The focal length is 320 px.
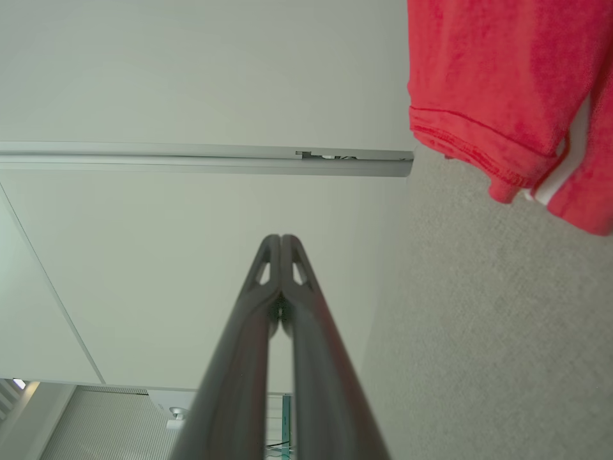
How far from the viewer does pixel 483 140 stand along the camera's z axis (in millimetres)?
169

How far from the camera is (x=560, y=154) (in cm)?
15.0

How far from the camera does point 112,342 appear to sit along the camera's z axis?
44.27 inches

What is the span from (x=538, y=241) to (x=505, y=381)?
0.095m

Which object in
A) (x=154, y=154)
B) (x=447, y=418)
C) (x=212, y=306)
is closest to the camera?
(x=447, y=418)

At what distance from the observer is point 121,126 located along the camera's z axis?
2.198 feet

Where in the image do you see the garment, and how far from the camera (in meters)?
(504,90), 0.156 meters

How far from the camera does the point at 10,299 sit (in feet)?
3.255

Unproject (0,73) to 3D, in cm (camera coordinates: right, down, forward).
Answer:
(-64.8, -33.3, 59.4)

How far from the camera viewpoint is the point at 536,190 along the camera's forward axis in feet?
0.533

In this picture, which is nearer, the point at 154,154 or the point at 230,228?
the point at 154,154

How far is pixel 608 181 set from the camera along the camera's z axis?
0.133 metres

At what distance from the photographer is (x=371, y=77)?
62.8cm

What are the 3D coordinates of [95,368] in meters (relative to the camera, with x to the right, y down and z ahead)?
(-0.881, 0.579, 1.239)

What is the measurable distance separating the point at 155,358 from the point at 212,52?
111.0 cm

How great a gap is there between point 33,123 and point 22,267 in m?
0.512

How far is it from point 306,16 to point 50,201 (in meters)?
0.776

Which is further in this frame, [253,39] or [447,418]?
[253,39]
